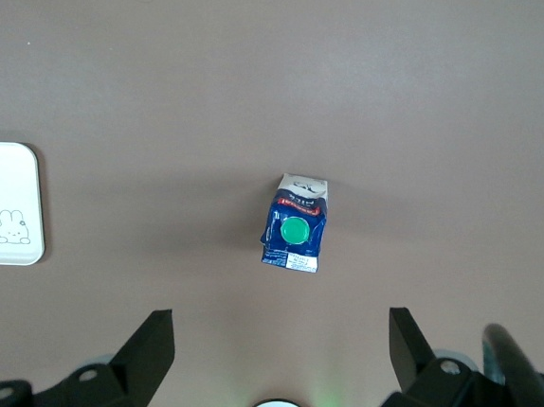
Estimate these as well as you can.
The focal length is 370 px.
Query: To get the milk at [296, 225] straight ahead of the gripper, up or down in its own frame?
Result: down
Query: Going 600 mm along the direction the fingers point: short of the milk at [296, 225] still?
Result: no
